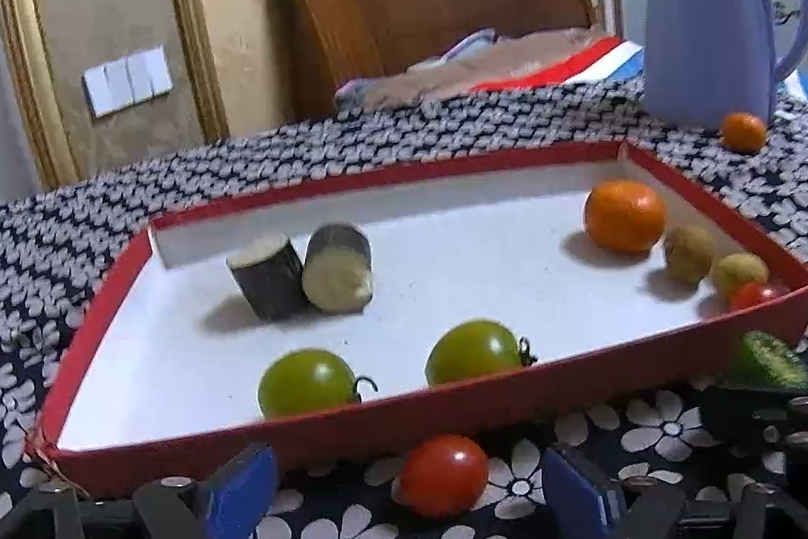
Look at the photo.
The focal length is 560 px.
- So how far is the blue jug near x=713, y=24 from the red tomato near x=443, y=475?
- 53.0 cm
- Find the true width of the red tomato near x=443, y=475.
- 2.6 cm
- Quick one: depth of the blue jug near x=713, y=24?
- 44.1 cm
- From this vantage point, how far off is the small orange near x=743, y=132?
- 41.5 cm
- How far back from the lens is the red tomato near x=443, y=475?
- 16.1 cm
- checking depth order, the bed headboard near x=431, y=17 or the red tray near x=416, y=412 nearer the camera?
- The red tray
